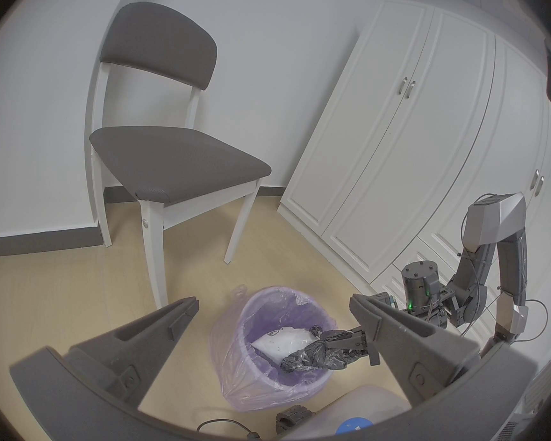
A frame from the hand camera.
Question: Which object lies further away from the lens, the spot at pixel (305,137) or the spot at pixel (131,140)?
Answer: spot at pixel (305,137)

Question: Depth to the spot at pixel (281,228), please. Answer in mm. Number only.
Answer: 1073

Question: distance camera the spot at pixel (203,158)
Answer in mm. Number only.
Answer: 309

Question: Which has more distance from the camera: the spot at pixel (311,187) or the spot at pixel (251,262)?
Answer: spot at pixel (311,187)

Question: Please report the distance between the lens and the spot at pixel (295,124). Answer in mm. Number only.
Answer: 1067

